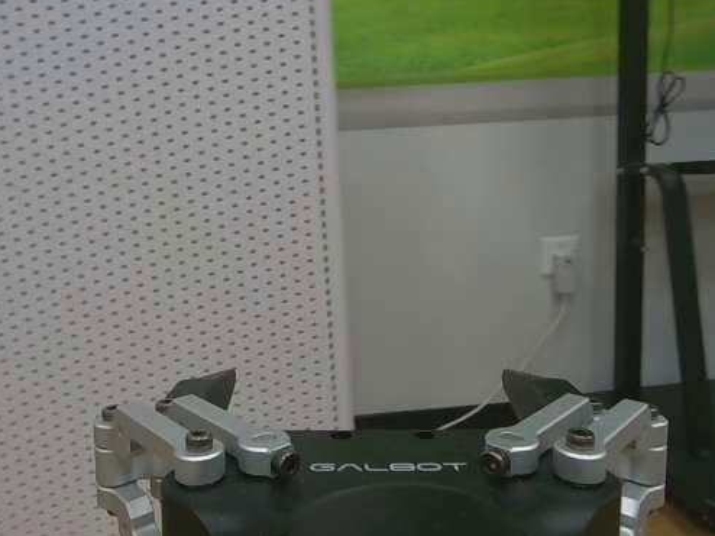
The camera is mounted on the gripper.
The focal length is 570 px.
The distance between the lens and the spot at (378, 157) is 1194 mm.
The distance between the lens and the spot at (511, 16) is 1170 mm.
The distance between the lens and the spot at (391, 74) is 1166 mm.
The distance between the lens and the spot at (32, 390) is 681 mm.
The distance between the lens and the spot at (262, 354) is 704 mm.
The distance between the lens and the spot at (377, 26) is 1146 mm.
